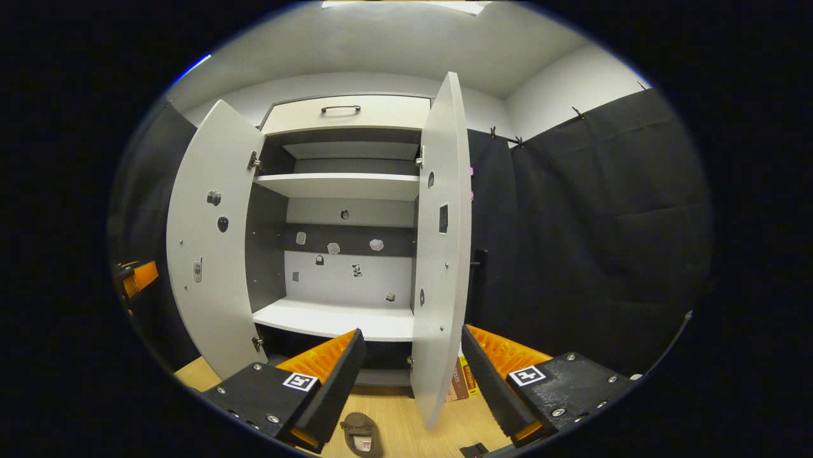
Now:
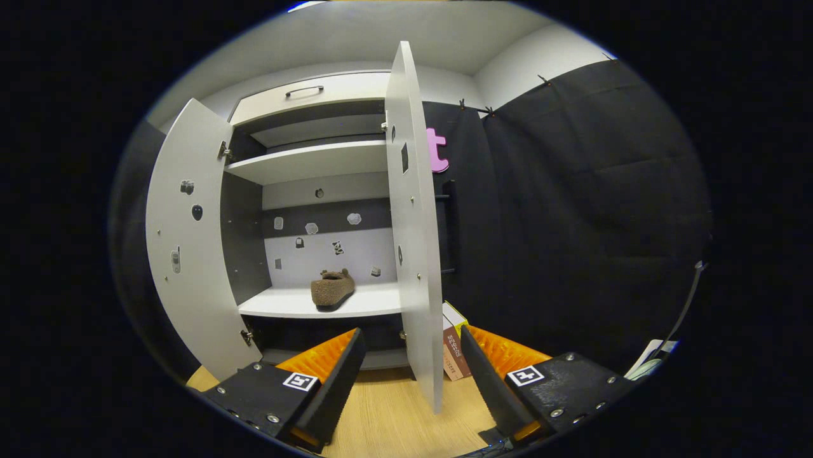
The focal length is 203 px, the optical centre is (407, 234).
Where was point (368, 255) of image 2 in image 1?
[385, 281]
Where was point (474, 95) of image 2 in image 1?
[504, 122]
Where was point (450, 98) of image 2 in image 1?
[481, 124]
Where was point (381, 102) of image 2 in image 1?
[417, 133]
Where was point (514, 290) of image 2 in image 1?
[519, 323]
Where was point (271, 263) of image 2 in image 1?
[288, 275]
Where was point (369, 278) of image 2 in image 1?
[383, 302]
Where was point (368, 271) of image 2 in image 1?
[383, 295]
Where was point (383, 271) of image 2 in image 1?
[398, 297]
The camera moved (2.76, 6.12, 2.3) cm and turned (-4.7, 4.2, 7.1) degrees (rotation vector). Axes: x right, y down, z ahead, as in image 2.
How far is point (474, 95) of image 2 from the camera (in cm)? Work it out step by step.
Same point in image 1: (504, 122)
Lens distortion: too large to triangulate
Depth by eye: about 151.5 cm
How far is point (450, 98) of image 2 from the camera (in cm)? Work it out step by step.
Same point in image 1: (481, 124)
Lens distortion: too large to triangulate
Depth by eye: about 138.4 cm
